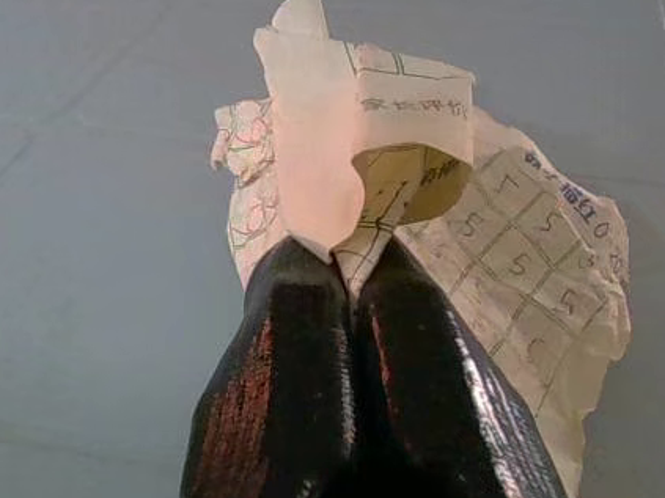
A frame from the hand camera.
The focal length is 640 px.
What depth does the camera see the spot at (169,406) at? 130 millimeters
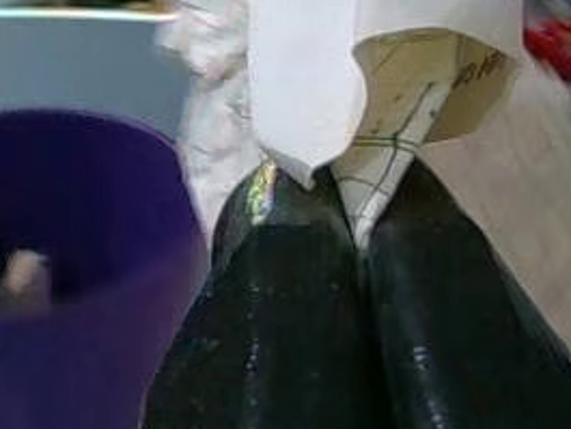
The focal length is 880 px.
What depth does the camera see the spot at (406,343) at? 65 millimeters
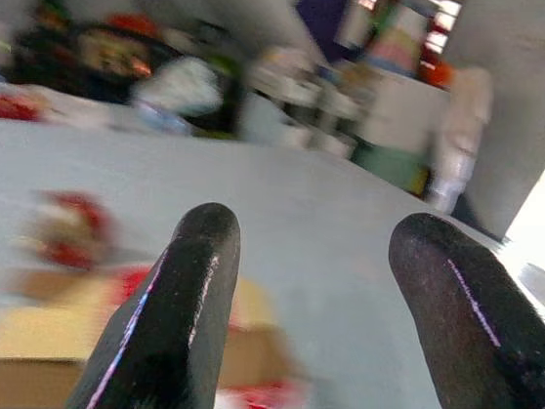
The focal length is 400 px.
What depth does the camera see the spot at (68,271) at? 276 millimeters
